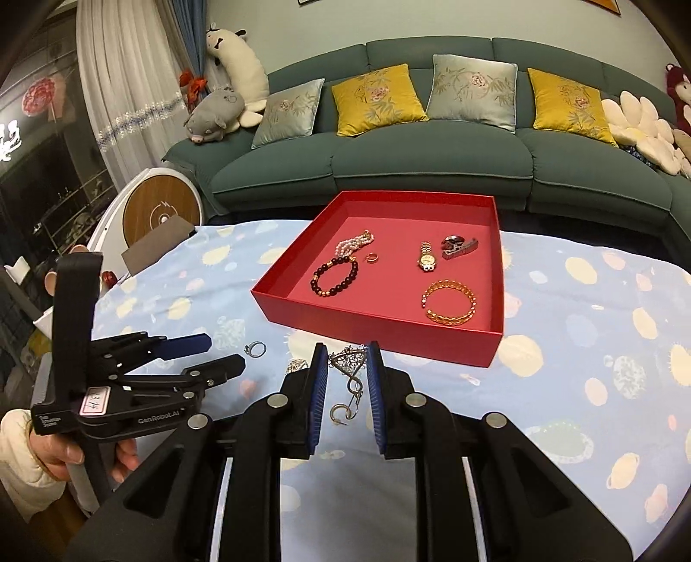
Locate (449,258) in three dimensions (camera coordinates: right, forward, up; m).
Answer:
(0.128, 0.312, 0.027)

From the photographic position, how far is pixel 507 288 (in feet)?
0.83

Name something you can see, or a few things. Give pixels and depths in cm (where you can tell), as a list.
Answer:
- red tray [376,327]: 21.6 cm
- dangling silver filigree earring [349,368]

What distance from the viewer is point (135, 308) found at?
0.39m

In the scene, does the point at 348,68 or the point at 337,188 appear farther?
the point at 348,68

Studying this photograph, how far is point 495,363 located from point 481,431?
0.16 meters

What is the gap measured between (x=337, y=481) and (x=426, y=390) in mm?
102

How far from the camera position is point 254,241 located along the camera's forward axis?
0.46 meters

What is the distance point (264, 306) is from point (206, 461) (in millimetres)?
227

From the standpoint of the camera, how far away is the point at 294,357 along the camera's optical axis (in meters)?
0.25

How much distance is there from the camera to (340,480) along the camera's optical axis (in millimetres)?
155

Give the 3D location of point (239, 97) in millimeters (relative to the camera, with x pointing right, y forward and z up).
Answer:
(-629, 1212, 1081)

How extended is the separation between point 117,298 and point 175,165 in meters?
1.08

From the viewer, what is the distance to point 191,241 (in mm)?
522

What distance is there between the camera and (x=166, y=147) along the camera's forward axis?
1.22m

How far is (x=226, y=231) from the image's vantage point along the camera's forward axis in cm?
50.9

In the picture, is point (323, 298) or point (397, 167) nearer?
point (323, 298)
